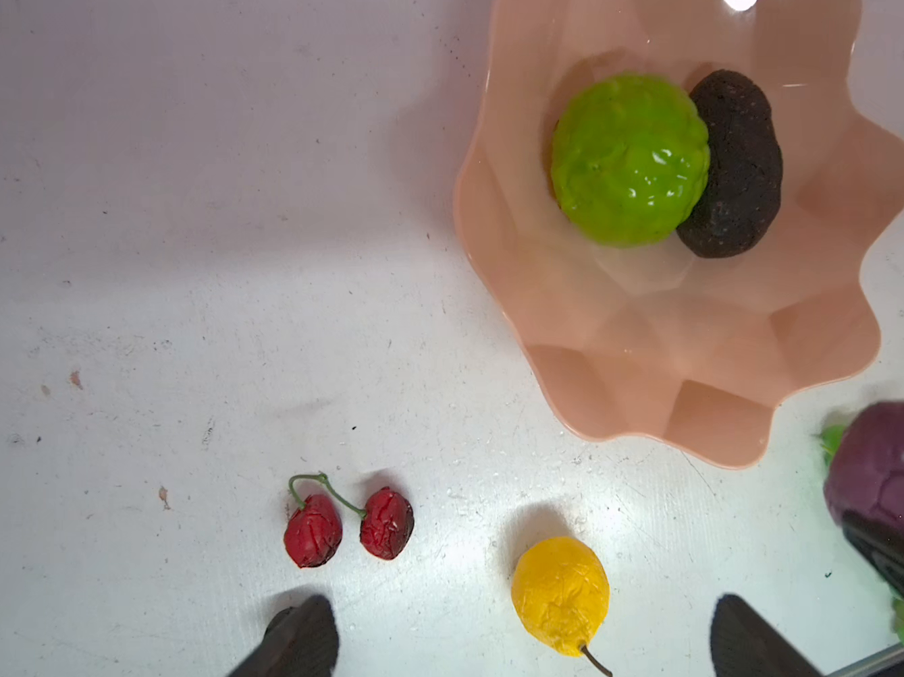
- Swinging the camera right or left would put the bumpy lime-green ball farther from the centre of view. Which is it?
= left
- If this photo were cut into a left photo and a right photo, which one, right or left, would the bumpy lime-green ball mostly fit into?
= right
